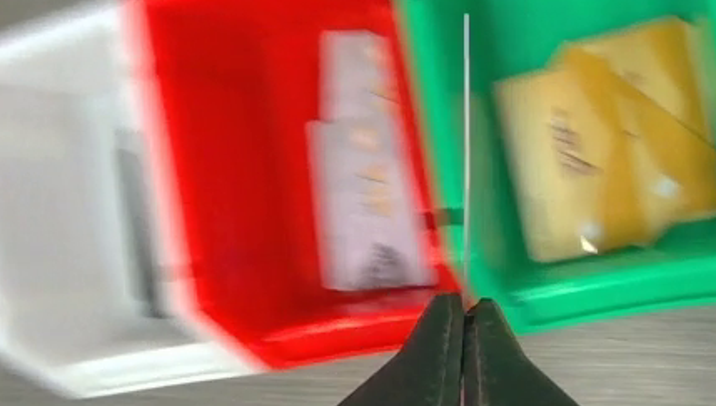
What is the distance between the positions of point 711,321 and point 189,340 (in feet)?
0.84

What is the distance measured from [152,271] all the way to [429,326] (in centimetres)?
32.6

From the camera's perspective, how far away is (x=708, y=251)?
27.4cm

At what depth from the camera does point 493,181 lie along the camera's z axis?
1.039ft

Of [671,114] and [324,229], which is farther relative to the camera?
[324,229]

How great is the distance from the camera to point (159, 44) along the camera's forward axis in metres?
0.33

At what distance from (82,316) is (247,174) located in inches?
4.91

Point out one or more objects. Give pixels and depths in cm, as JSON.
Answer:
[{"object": "whitish card", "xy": [361, 182], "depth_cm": 36.7}, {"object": "green bin", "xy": [628, 283], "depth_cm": 27.8}]

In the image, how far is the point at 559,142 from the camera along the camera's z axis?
1.051ft

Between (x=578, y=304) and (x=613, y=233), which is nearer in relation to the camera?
(x=578, y=304)

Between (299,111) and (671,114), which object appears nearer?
(671,114)

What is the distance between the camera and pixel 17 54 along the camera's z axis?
369 mm

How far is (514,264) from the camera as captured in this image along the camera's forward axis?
321 mm

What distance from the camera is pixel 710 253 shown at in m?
0.27

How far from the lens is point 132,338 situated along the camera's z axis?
16.49 inches

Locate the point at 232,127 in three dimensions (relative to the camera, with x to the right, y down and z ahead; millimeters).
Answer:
(-58, -36, 362)

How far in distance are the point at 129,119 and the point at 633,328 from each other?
293 millimetres

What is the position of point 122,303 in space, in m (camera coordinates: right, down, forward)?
(-0.128, 0.056, 0.424)
